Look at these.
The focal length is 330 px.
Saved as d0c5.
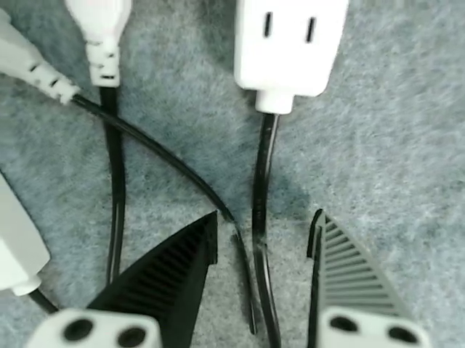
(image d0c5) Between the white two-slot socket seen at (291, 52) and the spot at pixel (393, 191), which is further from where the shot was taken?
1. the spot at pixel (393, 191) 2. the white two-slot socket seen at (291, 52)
1
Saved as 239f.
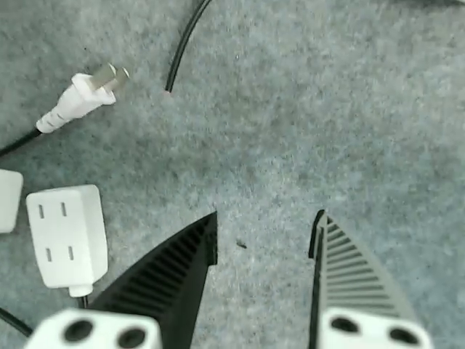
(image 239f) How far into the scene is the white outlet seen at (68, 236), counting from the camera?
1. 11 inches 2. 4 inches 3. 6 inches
3
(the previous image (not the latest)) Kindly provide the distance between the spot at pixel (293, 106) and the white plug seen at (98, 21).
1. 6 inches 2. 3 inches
2
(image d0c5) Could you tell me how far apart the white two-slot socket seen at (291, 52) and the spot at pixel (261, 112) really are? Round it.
1 inch
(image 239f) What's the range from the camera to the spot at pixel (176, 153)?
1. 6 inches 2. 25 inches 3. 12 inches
1
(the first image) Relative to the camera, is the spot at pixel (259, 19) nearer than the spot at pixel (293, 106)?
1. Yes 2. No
1
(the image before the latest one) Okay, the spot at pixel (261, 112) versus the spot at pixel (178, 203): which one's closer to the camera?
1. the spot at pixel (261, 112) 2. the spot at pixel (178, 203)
1
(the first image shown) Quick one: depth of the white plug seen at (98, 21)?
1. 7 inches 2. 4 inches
2
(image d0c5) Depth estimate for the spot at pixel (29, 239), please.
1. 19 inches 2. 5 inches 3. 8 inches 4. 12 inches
2
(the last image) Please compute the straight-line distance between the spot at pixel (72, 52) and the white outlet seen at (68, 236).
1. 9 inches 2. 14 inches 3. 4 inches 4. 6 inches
3
